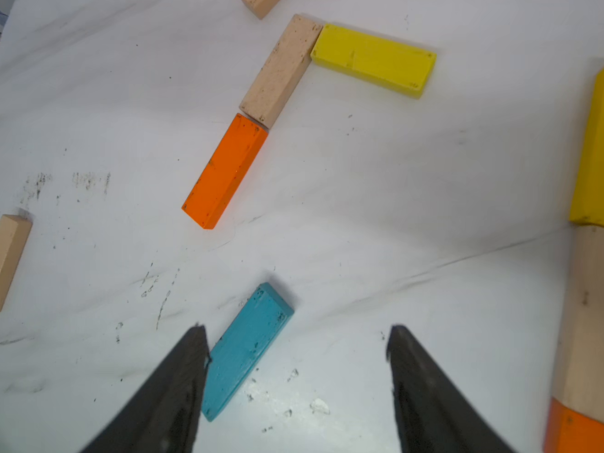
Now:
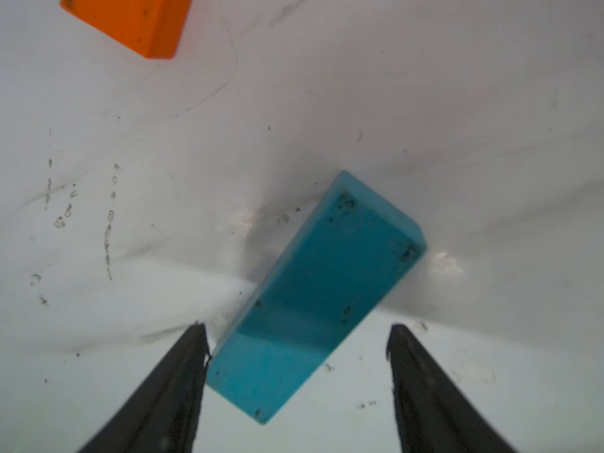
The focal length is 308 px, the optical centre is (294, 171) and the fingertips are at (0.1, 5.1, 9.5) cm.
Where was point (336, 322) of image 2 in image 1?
[251, 351]
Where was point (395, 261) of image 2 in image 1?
[275, 320]
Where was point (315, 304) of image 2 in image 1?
[242, 338]
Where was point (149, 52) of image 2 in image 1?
[205, 226]
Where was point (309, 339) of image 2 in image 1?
[240, 359]
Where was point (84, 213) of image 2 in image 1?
[156, 291]
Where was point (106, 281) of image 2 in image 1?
[154, 330]
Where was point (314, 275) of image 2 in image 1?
[243, 323]
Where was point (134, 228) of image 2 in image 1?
[177, 301]
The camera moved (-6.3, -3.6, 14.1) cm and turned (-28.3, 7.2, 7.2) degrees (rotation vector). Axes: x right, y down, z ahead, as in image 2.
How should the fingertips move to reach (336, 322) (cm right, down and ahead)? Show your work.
Same point in image 1: (251, 351)
Lens distortion: small, but non-square pixels can throw off triangulation
Estimated depth ≈ 9.4 cm
Right of the camera ≈ 1.3 cm
Down from the camera ≈ 4.3 cm
Offset = (right, down, depth) - fingertips = (1.3, 4.3, 9.4) - (0.1, 5.1, 9.5) = (1.2, -0.8, -0.1) cm
Between the fingers? yes
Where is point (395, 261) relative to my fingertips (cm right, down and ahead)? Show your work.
Same point in image 1: (275, 320)
Lens distortion: small
With the camera's turn undone = (275, 320) rotated by (28.3, -7.2, -7.2) degrees = (247, 162)
Parallax in x = 247 - 395 = -148 px
Pixels from centre = 247 - 294 = -47 px
Depth = (focal length * move right - pixels from centre * move ahead) / parallax = (308 * (-6.3) - (-47) * 14.1) / (-148) = (-1940.4 - (-662.7)) / (-148) = -1277.7 / (-148) = 8.6 cm
Right of the camera = (x - centre x) * depth / focal length = (395 - 294) * 8.6 / 308 = 2.8 cm
Down from the camera = (y - centre y) * depth / focal length = (261 - 171) * 8.6 / 308 = 2.5 cm
Offset = (right, down, depth) - fingertips = (2.8, 2.5, 8.6) - (0.1, 5.1, 9.5) = (2.7, -2.6, -0.9) cm
Between the fingers? no
